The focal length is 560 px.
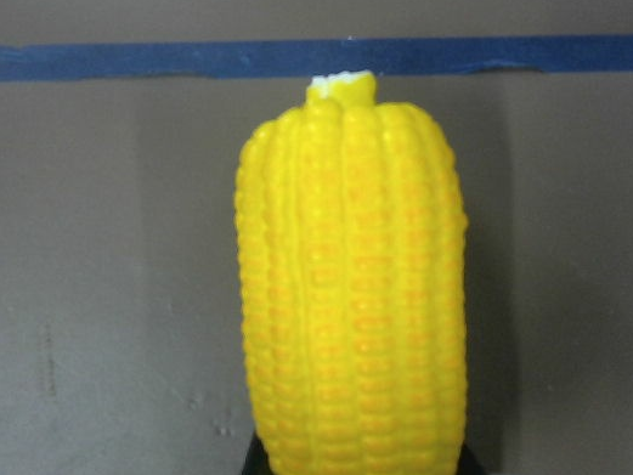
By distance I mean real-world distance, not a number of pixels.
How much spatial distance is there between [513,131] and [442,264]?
59 millimetres

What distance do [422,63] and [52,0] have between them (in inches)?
4.00

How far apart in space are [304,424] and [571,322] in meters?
0.086

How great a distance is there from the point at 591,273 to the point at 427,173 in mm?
71

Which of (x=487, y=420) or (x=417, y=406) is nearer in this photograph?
(x=417, y=406)

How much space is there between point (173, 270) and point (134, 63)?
0.188 feet

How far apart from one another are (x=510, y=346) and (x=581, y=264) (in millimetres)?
30

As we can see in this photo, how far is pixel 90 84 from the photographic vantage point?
154 mm

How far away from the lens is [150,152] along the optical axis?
0.508 ft

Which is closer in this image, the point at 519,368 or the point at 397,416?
the point at 397,416

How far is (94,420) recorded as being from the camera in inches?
6.20

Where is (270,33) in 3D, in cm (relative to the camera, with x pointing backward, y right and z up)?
(-15.4, -1.3, 5.5)

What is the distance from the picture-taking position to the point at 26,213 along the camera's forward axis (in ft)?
0.509

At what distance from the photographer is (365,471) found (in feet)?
0.381

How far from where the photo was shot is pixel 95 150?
0.155 meters

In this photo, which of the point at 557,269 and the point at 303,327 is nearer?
the point at 303,327

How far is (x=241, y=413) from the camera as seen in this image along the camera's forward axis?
0.518 ft

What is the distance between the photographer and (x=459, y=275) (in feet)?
0.394

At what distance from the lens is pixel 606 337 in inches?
6.23

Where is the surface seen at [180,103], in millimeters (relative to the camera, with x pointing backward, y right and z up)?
(-154, -37, 36)

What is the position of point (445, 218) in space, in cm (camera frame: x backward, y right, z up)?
(-11.7, 2.7, 0.4)
